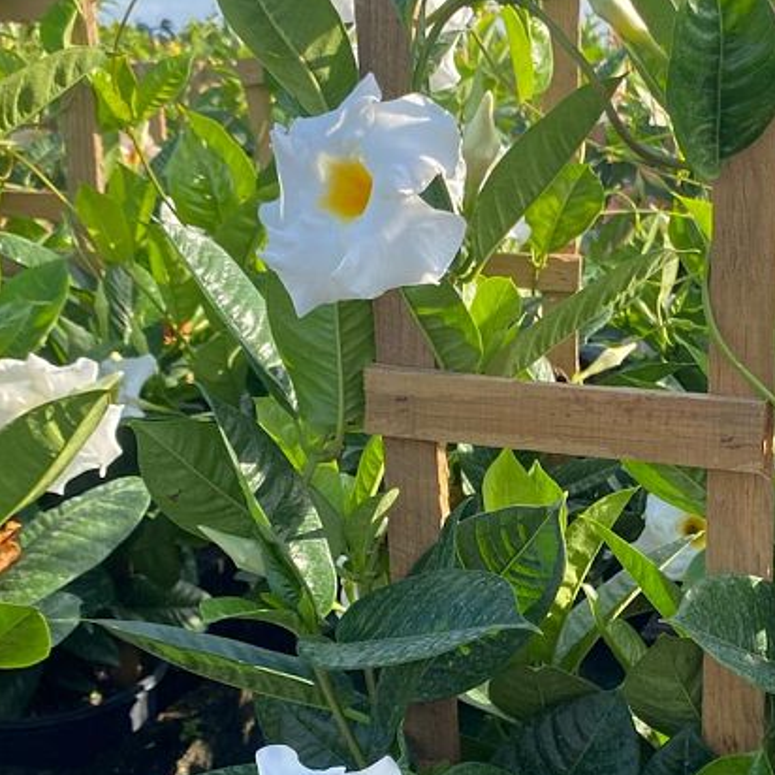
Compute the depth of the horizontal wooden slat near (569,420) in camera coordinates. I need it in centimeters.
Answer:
Approximately 101.7 centimeters.
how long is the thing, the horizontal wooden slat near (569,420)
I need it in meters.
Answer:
Looks like 0.186 meters.
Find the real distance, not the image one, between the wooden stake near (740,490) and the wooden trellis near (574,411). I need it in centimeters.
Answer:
~8.5 centimeters
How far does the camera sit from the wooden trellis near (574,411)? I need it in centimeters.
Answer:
About 101.5 centimeters.
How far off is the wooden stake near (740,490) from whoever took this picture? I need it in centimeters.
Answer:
About 101.6 centimeters from the camera.
